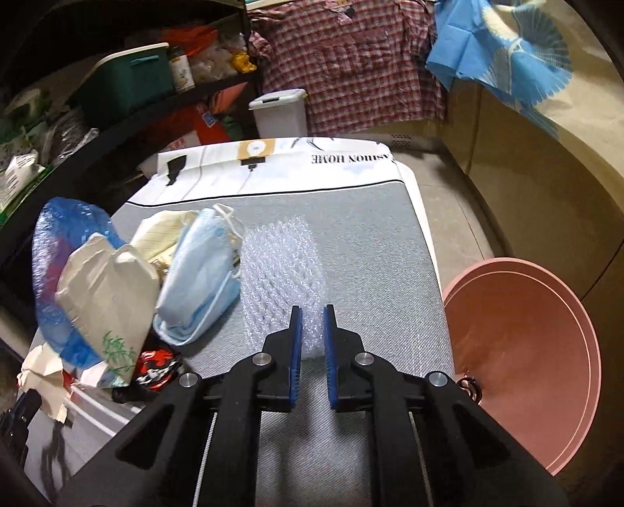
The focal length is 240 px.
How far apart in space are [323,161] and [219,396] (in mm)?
307

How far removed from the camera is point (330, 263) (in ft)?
0.616

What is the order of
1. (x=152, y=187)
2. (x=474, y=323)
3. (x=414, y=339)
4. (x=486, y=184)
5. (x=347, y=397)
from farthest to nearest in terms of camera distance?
(x=486, y=184), (x=152, y=187), (x=474, y=323), (x=414, y=339), (x=347, y=397)

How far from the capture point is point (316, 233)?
8.53 inches

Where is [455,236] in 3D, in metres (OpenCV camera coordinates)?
(0.428, -0.057, 0.623)

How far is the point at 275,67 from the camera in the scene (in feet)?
2.626

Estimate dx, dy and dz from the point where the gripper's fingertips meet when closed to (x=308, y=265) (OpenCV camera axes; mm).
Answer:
(-3, -31, 10)

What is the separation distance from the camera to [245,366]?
73mm

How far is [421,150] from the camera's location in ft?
3.392

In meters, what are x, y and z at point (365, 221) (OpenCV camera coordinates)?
(0.049, -0.031, 0.214)

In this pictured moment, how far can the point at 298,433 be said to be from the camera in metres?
0.106

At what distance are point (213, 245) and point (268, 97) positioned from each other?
859 mm

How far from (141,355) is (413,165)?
1092mm

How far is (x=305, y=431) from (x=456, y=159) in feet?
3.198

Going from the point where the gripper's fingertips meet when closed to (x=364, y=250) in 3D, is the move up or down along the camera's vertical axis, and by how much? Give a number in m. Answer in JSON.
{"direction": "up", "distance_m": 0.040}

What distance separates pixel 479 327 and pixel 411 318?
8.88 inches

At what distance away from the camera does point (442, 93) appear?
705 millimetres

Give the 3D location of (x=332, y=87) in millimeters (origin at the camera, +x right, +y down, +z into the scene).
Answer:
(89, -721, 844)

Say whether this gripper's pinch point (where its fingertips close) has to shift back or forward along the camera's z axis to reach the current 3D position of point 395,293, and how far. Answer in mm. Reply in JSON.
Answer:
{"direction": "forward", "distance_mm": 26}

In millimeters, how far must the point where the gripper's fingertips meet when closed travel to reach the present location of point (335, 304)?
36

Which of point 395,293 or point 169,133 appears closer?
point 395,293

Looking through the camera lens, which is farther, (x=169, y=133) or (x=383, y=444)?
(x=169, y=133)

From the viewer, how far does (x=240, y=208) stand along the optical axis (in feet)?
0.879

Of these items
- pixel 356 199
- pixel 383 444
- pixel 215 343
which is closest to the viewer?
pixel 383 444

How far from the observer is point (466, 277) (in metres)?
0.206

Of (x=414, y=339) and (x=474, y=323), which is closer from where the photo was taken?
(x=414, y=339)

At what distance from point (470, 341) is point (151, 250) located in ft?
1.409
